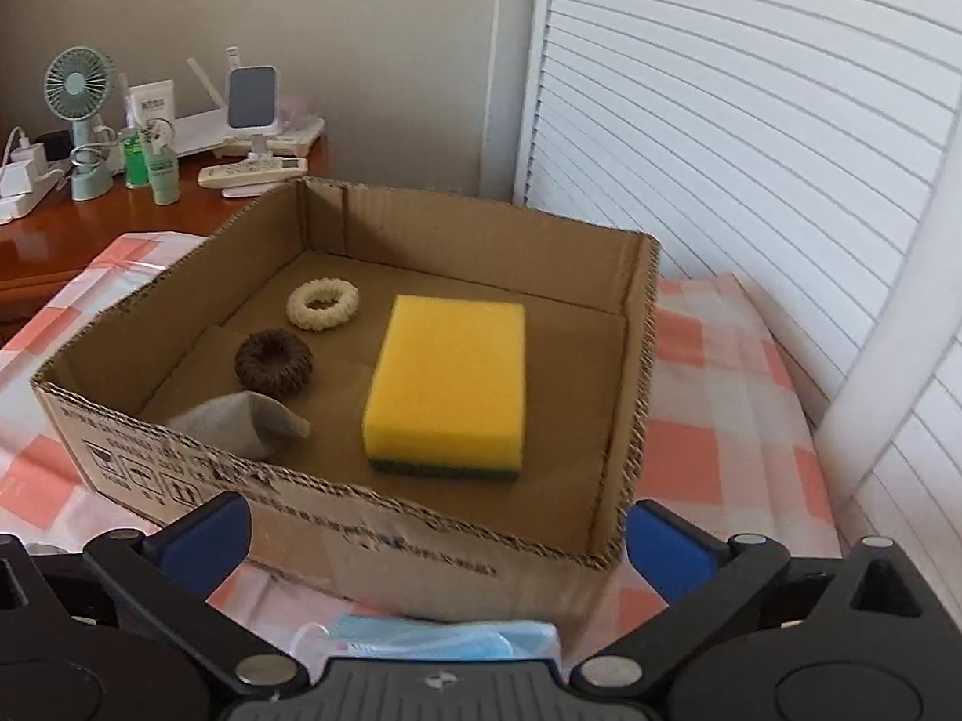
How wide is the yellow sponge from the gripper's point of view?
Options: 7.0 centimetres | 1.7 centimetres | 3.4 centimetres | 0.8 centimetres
7.0 centimetres
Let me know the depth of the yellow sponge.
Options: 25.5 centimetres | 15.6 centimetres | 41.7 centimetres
25.5 centimetres
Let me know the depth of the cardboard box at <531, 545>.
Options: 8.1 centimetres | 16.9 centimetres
16.9 centimetres
